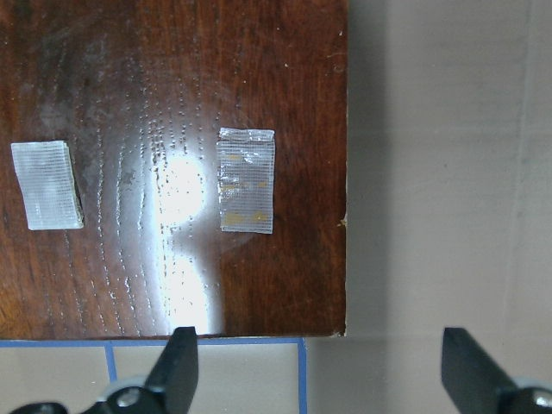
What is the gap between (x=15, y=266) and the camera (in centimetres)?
25.8

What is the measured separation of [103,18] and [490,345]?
0.517 metres

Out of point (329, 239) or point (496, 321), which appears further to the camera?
point (496, 321)

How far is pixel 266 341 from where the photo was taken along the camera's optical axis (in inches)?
19.19

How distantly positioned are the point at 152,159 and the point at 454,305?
393 mm

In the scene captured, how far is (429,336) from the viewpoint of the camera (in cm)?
48.4

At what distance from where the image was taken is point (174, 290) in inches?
10.22

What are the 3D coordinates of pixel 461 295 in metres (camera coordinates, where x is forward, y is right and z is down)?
(0.472, 0.208, 0.105)

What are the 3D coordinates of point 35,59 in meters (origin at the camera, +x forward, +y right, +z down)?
(0.231, -0.143, -0.085)

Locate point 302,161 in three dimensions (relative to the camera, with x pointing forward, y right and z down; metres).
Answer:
(0.238, 0.011, -0.026)

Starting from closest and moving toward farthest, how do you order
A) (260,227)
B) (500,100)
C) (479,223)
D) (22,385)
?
(260,227) → (500,100) → (479,223) → (22,385)

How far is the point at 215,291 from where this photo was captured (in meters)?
0.258

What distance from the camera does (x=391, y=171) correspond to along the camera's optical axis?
0.436m

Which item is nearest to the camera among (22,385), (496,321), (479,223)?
(479,223)

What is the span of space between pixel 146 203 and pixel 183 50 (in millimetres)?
93

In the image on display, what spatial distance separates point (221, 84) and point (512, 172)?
351mm

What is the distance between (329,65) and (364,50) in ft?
0.676

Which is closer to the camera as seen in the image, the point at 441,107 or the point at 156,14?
the point at 156,14

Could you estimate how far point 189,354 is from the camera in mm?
129

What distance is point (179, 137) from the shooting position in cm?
23.8

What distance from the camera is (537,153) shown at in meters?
0.430

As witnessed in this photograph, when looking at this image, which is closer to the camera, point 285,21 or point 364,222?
point 285,21

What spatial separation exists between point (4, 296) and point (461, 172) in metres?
0.423
